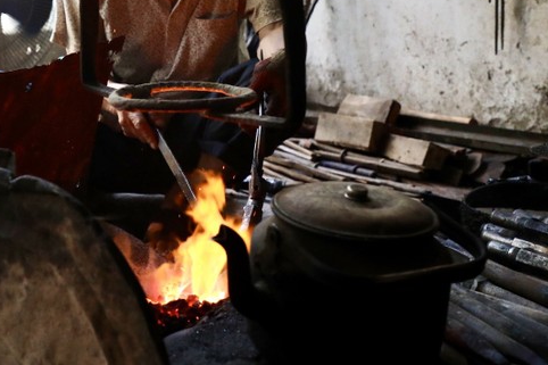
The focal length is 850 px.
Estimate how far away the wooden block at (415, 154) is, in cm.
476.2
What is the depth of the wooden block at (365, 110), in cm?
524.6
